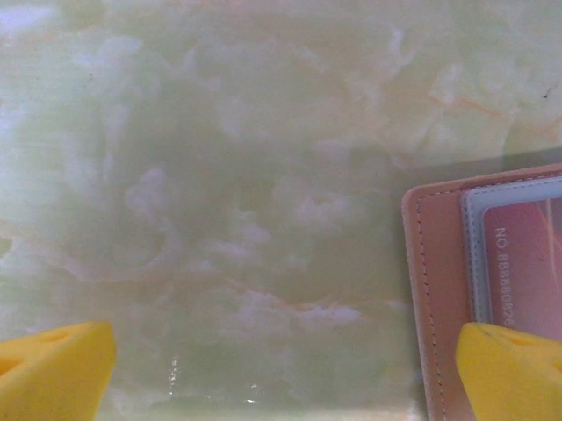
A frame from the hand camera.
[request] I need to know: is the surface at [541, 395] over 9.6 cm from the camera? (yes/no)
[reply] No
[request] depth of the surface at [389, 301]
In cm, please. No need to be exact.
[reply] 10 cm
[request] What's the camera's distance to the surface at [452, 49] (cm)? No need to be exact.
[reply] 10 cm
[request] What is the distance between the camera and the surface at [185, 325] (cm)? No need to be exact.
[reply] 10 cm
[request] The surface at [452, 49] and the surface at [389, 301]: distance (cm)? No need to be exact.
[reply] 8 cm
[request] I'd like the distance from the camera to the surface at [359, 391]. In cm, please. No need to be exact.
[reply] 10 cm
